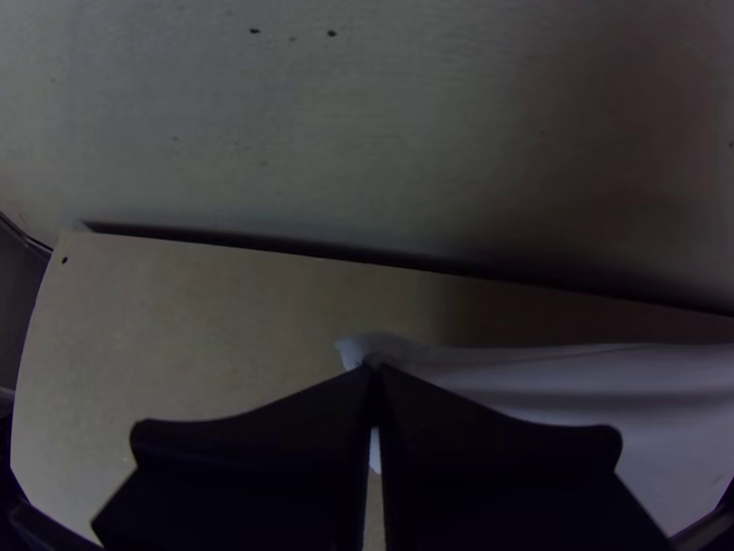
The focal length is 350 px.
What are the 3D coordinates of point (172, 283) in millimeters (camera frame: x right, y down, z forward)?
(-128, 5, 207)

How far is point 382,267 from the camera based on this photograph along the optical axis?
21.5 centimetres

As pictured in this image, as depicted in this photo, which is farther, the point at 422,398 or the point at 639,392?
the point at 639,392

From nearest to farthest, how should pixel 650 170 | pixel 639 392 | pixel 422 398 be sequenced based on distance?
1. pixel 422 398
2. pixel 650 170
3. pixel 639 392

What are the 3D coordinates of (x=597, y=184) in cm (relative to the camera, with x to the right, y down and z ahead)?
(11.7, -4.7, 14.8)

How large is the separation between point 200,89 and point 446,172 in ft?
0.40

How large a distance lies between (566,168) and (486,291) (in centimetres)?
9.3

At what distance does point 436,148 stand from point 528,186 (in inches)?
2.08

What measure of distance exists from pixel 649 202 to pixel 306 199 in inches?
7.79

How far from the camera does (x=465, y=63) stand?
10.8 centimetres

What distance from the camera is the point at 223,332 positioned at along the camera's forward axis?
19.6 centimetres

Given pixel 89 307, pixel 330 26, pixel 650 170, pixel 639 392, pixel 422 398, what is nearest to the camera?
pixel 422 398

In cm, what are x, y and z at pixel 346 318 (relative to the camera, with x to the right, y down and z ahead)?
(-1.2, 2.5, 20.2)

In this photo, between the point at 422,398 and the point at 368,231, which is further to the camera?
the point at 368,231

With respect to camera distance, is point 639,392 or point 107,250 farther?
point 107,250

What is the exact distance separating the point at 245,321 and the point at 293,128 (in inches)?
4.47

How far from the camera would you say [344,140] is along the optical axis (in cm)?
15.3

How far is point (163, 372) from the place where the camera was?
0.18 meters

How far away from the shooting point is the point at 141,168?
180 mm

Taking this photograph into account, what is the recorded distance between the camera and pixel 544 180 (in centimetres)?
15.5

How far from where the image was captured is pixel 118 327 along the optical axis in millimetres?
193

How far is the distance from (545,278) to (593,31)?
18.7 centimetres

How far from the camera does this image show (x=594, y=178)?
5.70 inches
